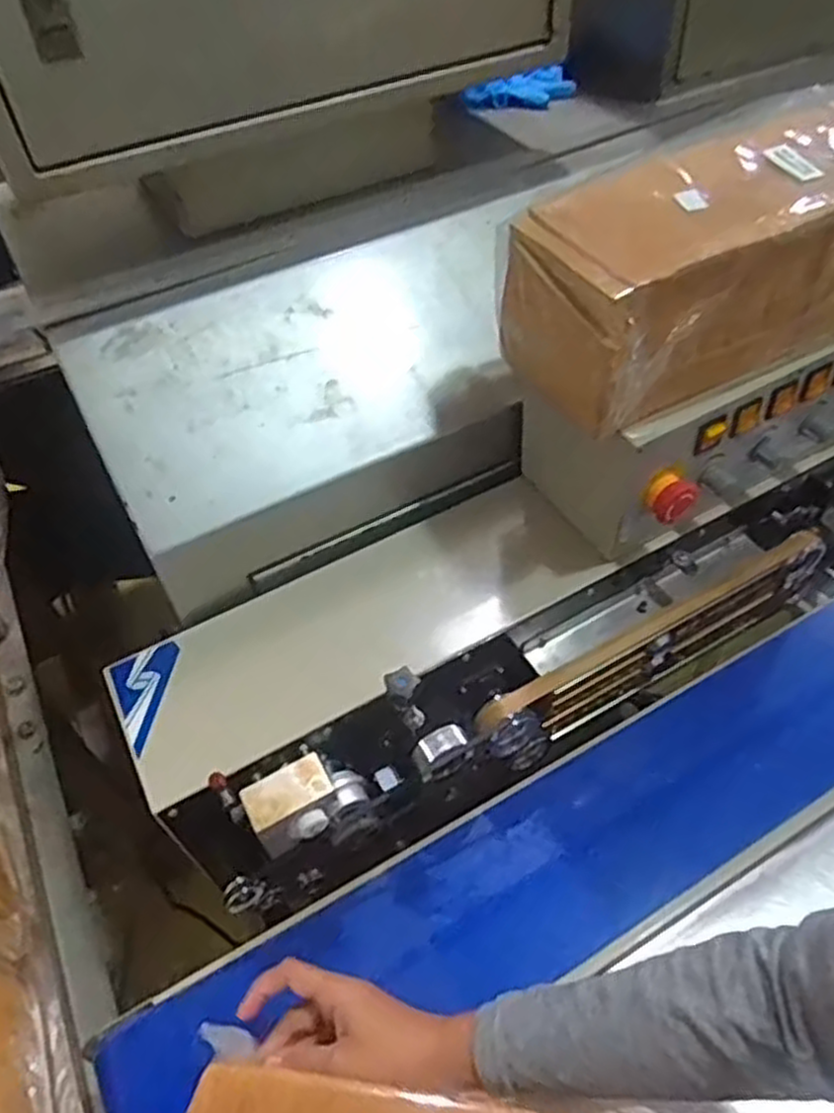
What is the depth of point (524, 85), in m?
0.851
